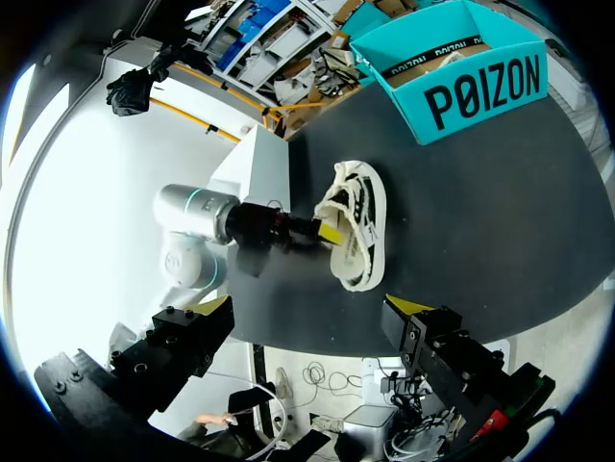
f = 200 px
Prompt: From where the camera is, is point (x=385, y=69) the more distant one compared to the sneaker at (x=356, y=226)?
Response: yes

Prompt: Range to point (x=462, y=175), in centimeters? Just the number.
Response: 27.2

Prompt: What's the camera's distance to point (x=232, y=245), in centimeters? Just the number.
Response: 78.3

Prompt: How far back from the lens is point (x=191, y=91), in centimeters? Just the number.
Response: 149.0

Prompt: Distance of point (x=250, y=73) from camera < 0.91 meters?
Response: no

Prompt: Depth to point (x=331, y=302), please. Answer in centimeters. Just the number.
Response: 40.5

